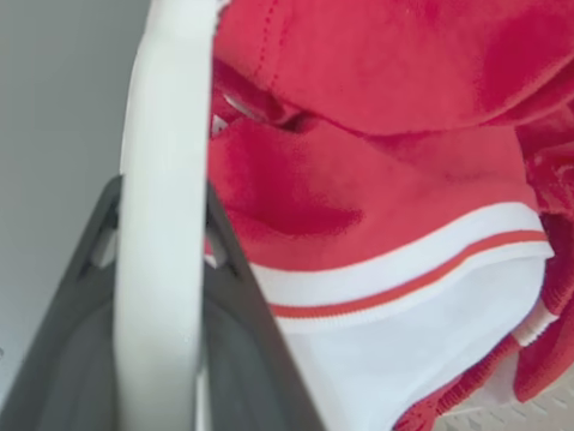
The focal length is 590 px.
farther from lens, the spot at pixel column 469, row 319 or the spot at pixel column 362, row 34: the spot at pixel column 469, row 319
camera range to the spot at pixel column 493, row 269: 17 cm
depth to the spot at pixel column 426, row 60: 14 cm
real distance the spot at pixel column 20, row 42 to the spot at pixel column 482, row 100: 20 cm
